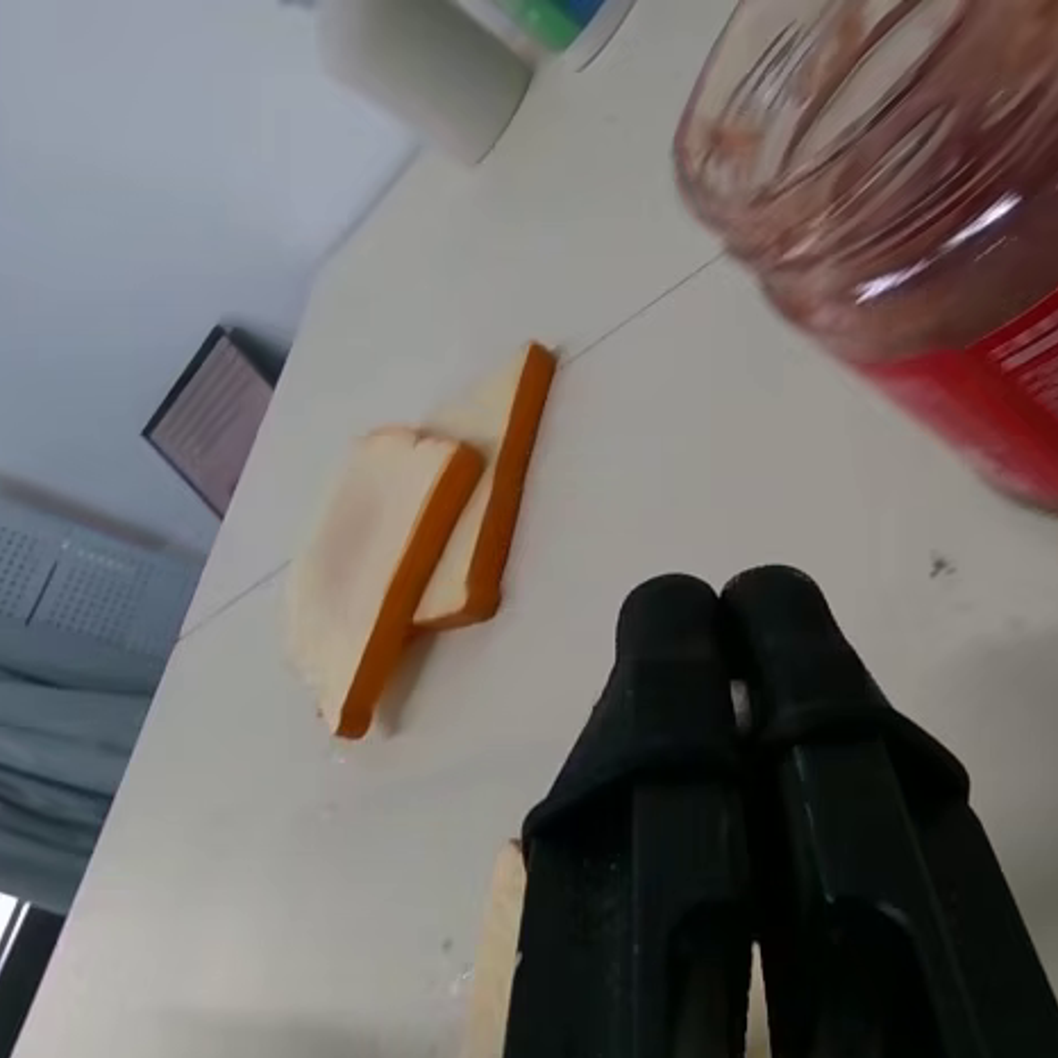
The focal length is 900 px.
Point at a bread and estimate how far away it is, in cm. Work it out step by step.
Pixel: (368, 561)
Edge pixels: (313, 687), (424, 435)
Span in the image = sqrt((424 - 313)^2 + (687 - 435)^2) = 275 px
Real span: about 10.4 cm
Distance = focal length * real span / span in the image = 900 * 10.4 / 275 = 34.0 cm
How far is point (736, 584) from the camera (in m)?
0.10
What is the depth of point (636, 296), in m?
0.31
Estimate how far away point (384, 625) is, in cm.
31.3
